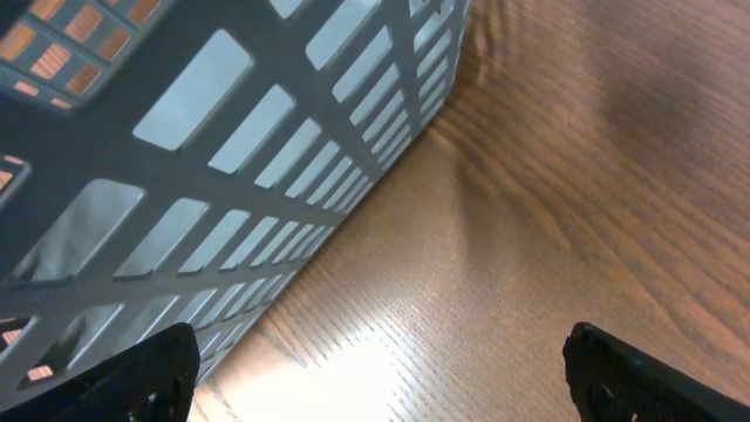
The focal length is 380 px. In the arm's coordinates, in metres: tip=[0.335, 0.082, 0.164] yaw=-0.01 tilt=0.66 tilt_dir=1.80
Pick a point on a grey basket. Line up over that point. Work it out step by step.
Grey basket: at (204, 135)
Spot straight below the gripper: (420, 306)
Gap right in the image ≈ -0.031 m
Gap up in the image ≈ 0.047 m
Image right, in the arm's axes = (cos(yaw), sin(yaw)) = (cos(-0.01), sin(-0.01)) = (1.000, -0.010)
Image up, in the arm's axes = (-sin(yaw), cos(yaw)) = (0.010, 1.000)
Move = gap right · image right + gap up · image up = -0.031 · (1.000, -0.010) + 0.047 · (0.010, 1.000) = (-0.031, 0.047) m
Goal = tip + move = (0.335, 0.082) + (-0.031, 0.047) = (0.304, 0.129) m
Distance to move = √((-0.031)² + 0.047²) = 0.056 m
Lined up before moving (within 0.02 m)? 0.056 ≥ 0.02, so no
